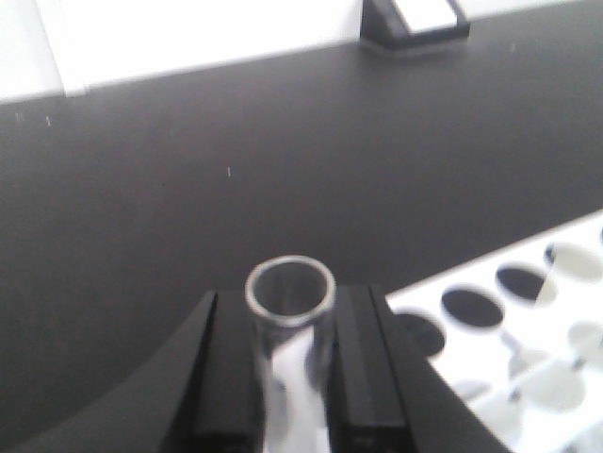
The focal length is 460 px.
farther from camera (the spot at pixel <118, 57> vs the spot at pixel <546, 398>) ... the spot at pixel <118, 57>
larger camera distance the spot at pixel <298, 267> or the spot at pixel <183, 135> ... the spot at pixel <183, 135>
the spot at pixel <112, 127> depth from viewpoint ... 52 cm
